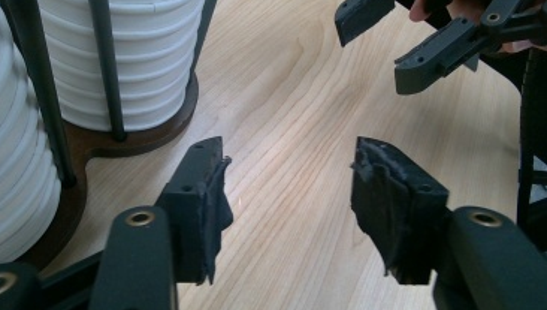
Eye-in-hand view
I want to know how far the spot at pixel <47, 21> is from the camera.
125 millimeters.
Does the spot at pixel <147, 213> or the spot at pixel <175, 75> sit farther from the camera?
The spot at pixel <175, 75>.
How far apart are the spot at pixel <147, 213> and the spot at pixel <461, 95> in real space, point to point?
393 millimeters.
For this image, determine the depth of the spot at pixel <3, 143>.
97 millimeters.
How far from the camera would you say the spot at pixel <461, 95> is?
374 millimeters.
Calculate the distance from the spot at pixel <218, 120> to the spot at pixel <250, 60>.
74 millimeters.
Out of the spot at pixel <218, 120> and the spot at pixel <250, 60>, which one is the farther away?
The spot at pixel <250, 60>.
